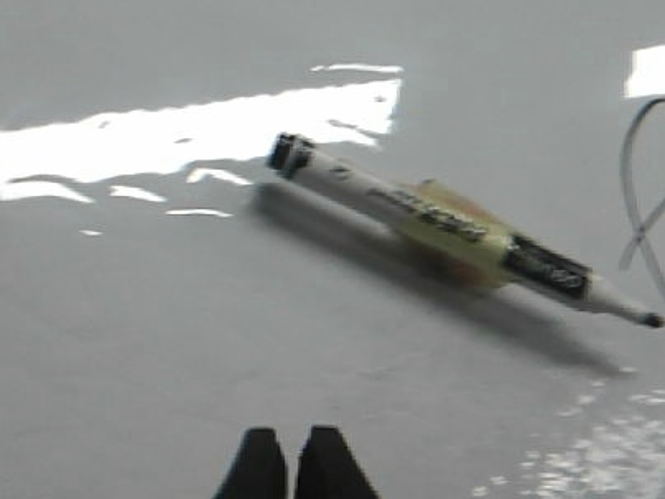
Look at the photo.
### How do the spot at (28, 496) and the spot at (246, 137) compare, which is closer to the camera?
the spot at (28, 496)

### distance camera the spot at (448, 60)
31.9 cm

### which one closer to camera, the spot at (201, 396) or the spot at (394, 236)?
the spot at (201, 396)

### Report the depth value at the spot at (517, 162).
30.8 cm

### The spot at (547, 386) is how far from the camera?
27.3 cm

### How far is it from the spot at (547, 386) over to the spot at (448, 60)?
13.0 cm

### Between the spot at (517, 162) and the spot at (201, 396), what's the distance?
14.9 cm

